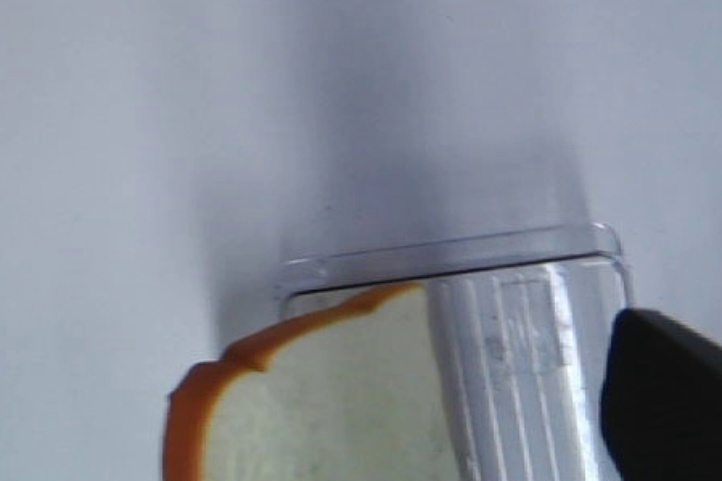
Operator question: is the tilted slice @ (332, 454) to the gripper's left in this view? no
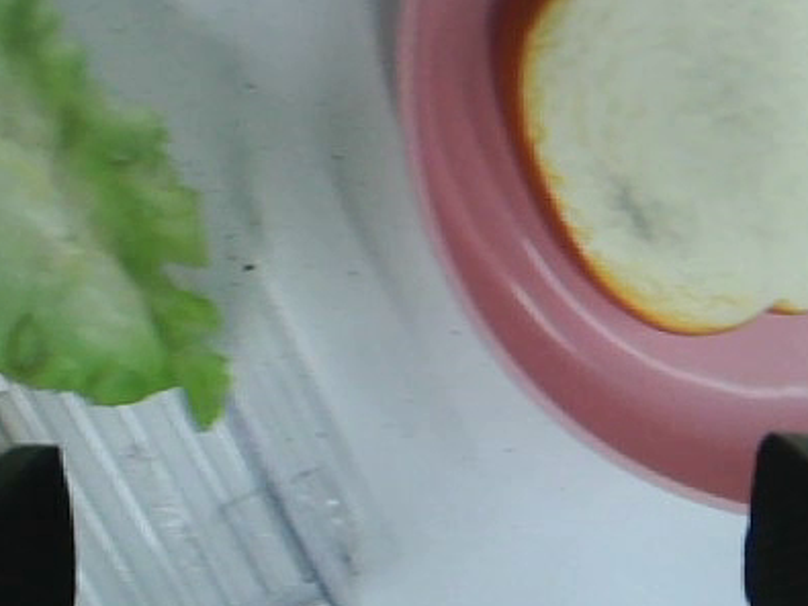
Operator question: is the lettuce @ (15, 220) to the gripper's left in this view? yes
